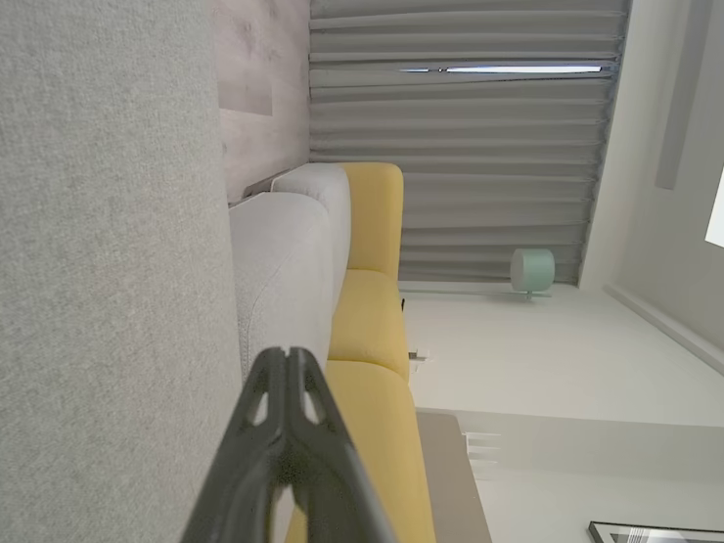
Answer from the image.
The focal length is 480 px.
how much behind the point at x=148, y=209 is the point at x=394, y=158
Round it.
11 feet

